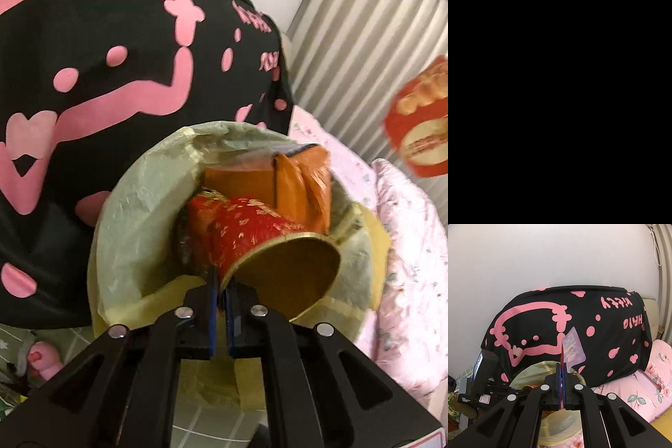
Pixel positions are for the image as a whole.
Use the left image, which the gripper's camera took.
[INFO] camera-to-pixel column 248, row 342 distance: 66 millimetres
[INFO] range to the lined bin at column 138, row 221: 124 millimetres
[INFO] line length the orange packets at column 303, row 186 to the lined bin at column 138, row 221: 116 millimetres
[INFO] nearer of the red cup at column 255, row 235 and the orange packets at column 303, row 186: The red cup
[INFO] pixel column 82, row 96 depth from viewpoint: 111 millimetres
[INFO] pixel column 332, row 293 vs pixel column 239, row 228 farther: Pixel column 332, row 293
[INFO] which farther pixel column 324, row 97 vs pixel column 225, row 51: Pixel column 324, row 97
[INFO] pixel column 352, row 260 depth estimate: 152 millimetres
